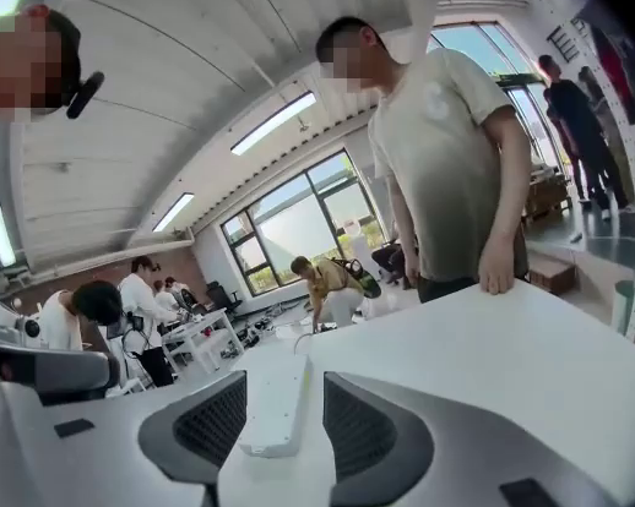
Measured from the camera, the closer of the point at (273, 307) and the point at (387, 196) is the point at (387, 196).
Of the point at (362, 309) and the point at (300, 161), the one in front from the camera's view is the point at (362, 309).
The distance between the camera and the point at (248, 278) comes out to four hundred forty-one centimetres.
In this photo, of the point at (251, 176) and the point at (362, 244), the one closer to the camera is the point at (362, 244).
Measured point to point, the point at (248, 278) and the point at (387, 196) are three hundred fifty-seven centimetres apart.
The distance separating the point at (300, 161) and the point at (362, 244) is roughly two hundred six centimetres.
